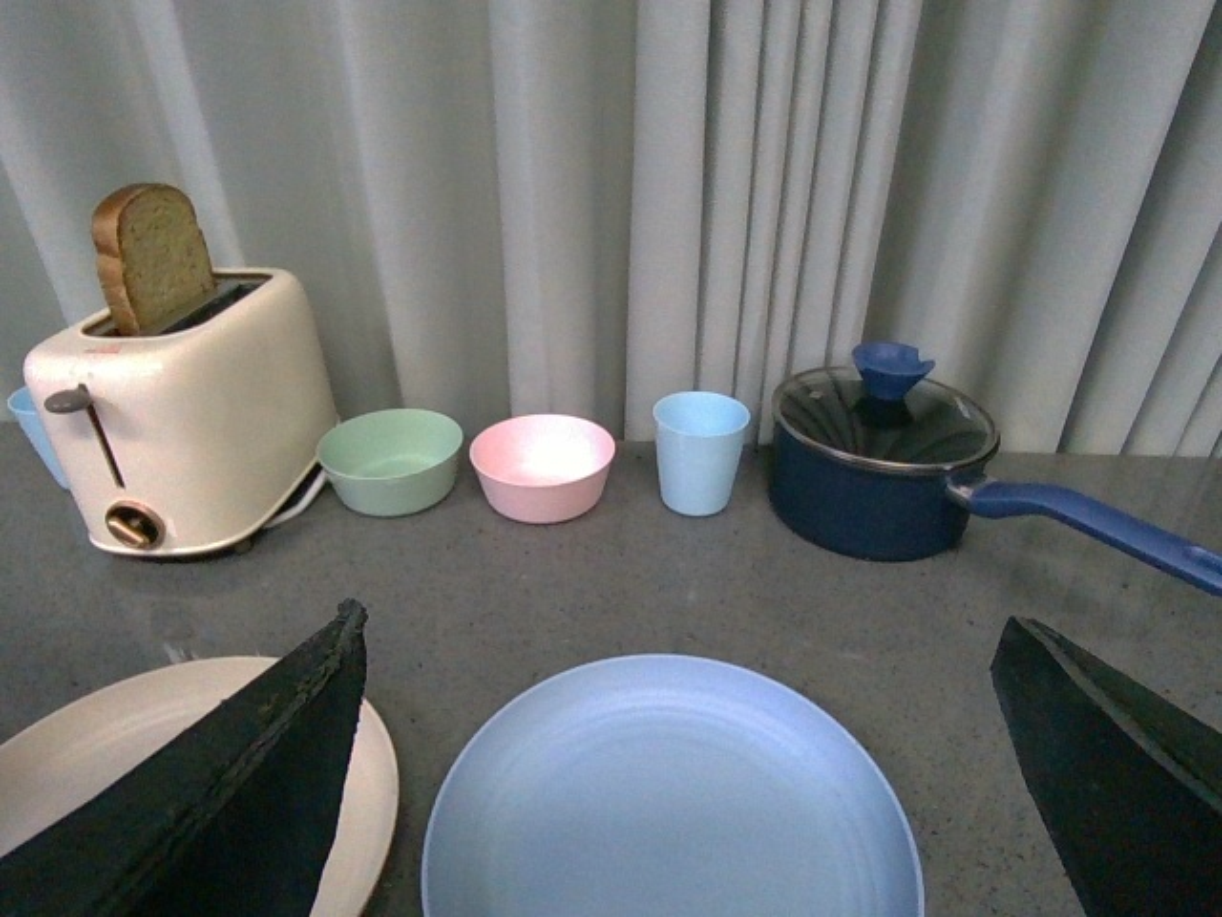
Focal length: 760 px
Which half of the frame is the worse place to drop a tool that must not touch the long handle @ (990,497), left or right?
right
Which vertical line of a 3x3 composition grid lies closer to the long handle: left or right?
right
